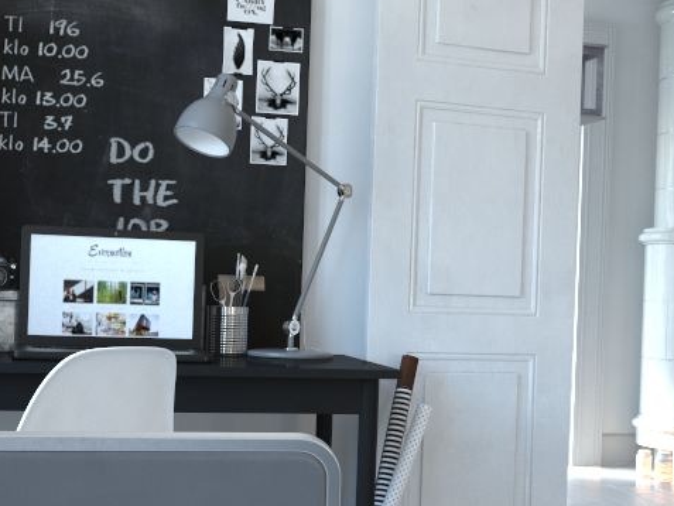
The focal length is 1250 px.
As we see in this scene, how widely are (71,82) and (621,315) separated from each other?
440 cm

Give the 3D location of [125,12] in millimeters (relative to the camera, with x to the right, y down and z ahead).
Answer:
(-581, -662, 3506)

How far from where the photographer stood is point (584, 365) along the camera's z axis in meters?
6.99

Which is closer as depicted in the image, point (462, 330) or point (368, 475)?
point (368, 475)

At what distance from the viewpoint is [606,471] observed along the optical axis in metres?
6.78

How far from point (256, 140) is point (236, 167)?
0.10m

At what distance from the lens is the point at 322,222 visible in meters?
3.66

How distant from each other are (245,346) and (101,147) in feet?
2.27

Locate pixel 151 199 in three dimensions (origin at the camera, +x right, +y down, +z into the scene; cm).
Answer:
(-51, -15, 351)

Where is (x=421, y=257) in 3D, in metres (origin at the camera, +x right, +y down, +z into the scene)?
(0.24, 0.01, 3.57)

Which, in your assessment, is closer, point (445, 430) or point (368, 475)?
point (368, 475)

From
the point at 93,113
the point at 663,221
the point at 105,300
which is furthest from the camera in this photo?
the point at 663,221

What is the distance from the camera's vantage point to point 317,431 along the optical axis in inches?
135

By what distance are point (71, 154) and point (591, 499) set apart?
10.9ft

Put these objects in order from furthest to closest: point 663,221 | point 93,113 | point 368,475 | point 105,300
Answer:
point 663,221
point 93,113
point 105,300
point 368,475

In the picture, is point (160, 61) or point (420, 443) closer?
point (420, 443)

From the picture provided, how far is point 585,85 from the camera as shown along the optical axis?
5.30 meters

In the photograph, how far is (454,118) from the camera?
3615 mm

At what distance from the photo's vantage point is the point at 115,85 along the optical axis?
138 inches

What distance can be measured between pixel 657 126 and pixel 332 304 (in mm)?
3862

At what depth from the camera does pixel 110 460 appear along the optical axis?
1167mm

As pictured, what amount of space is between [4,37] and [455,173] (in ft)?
4.24

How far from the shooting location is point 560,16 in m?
3.74
